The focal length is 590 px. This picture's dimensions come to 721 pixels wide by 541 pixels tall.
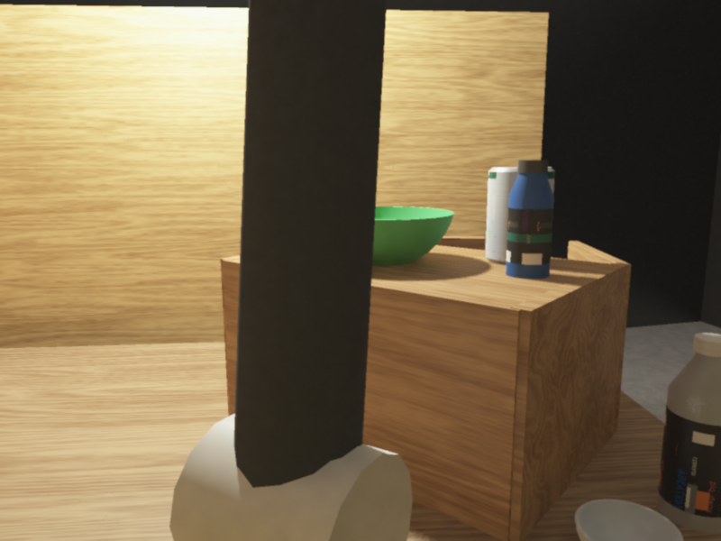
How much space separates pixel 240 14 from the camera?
1.067 meters

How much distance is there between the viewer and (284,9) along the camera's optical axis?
0.304 meters

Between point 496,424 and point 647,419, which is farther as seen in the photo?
point 647,419

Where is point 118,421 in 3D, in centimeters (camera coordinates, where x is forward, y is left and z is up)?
(75.5, 31.2, -19.4)

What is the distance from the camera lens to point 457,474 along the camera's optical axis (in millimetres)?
538

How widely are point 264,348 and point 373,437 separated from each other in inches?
12.28

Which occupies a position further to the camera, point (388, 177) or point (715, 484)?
point (388, 177)

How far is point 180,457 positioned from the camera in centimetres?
66.4

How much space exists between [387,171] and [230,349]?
544 mm

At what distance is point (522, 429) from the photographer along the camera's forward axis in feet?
1.616

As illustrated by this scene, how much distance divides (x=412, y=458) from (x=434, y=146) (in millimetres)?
716

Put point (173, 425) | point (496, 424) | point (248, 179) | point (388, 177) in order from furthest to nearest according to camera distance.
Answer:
point (388, 177)
point (173, 425)
point (496, 424)
point (248, 179)

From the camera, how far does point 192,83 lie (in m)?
1.083

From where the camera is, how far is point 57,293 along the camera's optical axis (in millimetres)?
1136

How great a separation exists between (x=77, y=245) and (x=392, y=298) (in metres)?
0.808

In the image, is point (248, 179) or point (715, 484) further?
point (715, 484)

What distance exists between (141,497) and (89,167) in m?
0.720

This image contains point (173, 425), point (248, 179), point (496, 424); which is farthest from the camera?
point (173, 425)

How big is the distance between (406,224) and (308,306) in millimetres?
321

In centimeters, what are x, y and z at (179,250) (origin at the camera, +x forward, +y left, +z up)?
(113.8, 35.1, 3.9)

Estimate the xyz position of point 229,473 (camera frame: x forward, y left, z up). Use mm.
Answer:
(343, 77, -119)

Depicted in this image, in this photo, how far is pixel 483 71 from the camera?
1.120 metres

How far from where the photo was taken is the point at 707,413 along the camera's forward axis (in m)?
0.509
